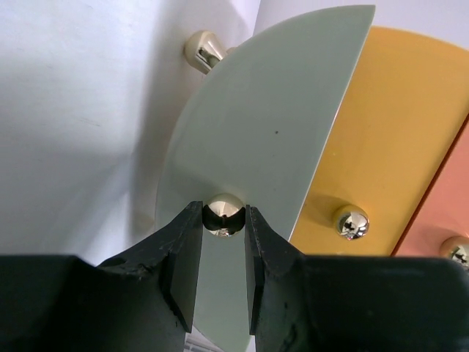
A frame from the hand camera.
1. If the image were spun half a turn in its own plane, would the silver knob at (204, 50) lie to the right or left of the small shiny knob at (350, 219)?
right
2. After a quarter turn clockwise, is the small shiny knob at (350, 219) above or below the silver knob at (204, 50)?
below
